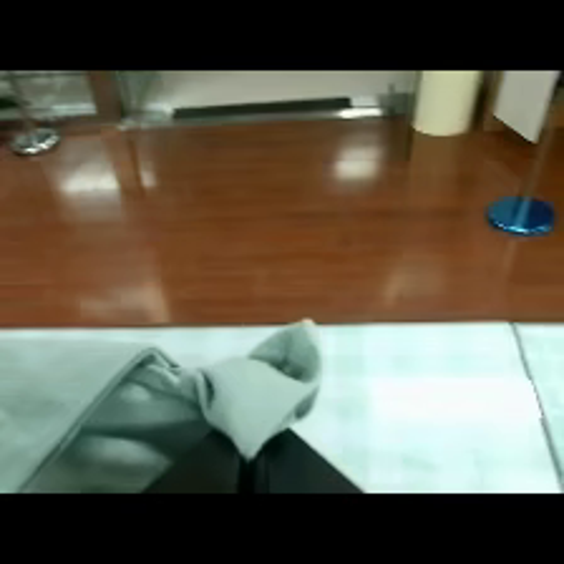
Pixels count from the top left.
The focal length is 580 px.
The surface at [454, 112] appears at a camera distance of 117 centimeters.
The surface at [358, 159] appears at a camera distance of 116 centimeters.
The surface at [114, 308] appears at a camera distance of 92 centimeters.
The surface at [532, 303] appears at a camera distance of 85 centimeters.
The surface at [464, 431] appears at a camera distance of 70 centimeters.
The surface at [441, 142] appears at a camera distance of 118 centimeters.
